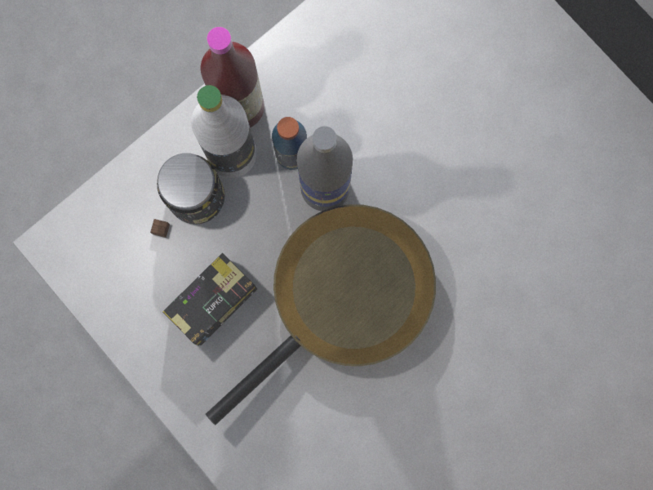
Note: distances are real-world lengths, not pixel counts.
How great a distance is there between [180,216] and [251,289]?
0.493 ft

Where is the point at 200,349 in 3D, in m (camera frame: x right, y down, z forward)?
(-0.190, 0.157, 1.480)

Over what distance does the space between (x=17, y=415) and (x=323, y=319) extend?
3.612 feet

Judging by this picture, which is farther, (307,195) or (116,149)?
(116,149)

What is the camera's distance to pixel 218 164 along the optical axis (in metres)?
1.44

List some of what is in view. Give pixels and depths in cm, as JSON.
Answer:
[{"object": "pan", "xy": [346, 292], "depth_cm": 148.8}, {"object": "box", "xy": [210, 300], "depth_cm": 141.9}]

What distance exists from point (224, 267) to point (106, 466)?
102.2 cm

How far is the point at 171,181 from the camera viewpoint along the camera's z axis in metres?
1.40

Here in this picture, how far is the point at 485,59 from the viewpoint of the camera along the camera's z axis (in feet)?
5.07

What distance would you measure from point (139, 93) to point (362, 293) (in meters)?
1.12

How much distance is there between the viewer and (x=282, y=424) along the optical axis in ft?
4.80

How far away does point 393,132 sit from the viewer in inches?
60.16

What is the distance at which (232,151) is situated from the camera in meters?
1.36

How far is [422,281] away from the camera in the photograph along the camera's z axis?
1.47 metres

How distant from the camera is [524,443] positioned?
57.46 inches

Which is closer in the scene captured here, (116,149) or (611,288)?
(611,288)

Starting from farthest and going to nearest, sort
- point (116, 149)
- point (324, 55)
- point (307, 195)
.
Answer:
point (116, 149)
point (324, 55)
point (307, 195)

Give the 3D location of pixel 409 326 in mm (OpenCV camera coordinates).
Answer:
(124, 121, 1466)
